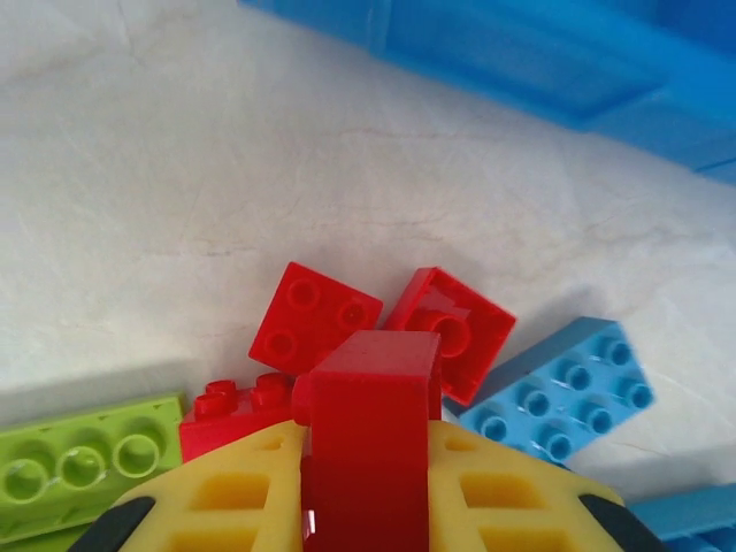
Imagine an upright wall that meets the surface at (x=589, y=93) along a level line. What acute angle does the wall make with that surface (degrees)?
4
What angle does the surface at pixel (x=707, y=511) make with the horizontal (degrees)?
83
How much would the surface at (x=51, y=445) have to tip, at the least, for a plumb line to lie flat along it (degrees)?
88
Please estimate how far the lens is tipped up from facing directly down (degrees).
8
